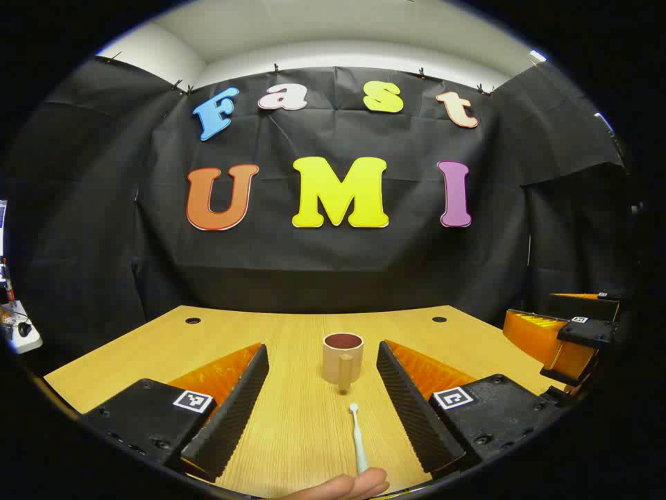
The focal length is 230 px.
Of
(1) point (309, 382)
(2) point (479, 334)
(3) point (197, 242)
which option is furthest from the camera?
(3) point (197, 242)

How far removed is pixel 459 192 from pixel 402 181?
0.237 m

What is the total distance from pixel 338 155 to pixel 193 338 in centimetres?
79.3

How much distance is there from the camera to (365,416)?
24.2cm

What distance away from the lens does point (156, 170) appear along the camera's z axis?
641mm

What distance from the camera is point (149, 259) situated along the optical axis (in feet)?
2.074

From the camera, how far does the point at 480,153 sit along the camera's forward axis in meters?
0.719

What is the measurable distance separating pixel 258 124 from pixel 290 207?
429 millimetres

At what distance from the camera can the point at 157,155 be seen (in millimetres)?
644

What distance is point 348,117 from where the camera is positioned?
736 mm

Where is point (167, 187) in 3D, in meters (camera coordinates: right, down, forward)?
(-0.635, -0.283, 0.650)

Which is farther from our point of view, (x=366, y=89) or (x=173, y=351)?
(x=366, y=89)

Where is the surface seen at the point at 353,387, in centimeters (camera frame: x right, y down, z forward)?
(3.9, 27.5, 32.2)

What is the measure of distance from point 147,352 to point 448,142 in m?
1.255

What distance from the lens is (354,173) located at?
73.4 centimetres

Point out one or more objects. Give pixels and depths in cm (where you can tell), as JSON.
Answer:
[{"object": "slim pale toothbrush", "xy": [358, 441]}, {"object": "desk", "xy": [299, 333], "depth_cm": 55.1}, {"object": "beige cup", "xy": [343, 360], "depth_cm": 29.6}]

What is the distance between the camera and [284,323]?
2.025 feet

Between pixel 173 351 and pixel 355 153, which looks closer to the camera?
pixel 173 351
